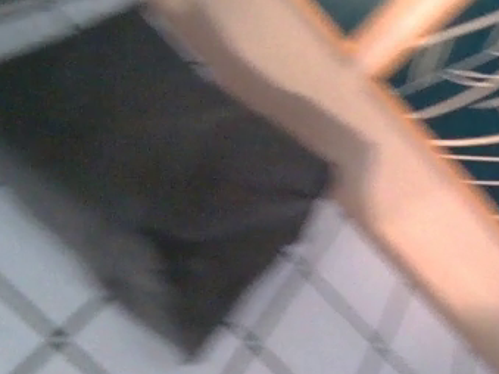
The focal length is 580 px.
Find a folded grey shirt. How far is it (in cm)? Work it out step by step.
Location: (147, 168)
Endpoints: (13, 58), (265, 269)
Apparent span = sqrt((265 - 13)**2 + (269 - 58)**2) = 329 px
True span ~ 21.6 cm
Distance from the camera = focal length * true span / apparent span = 580 * 21.6 / 329 = 38.1 cm
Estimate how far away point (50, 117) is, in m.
0.367
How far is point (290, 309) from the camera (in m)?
0.474
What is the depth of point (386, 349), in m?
0.526
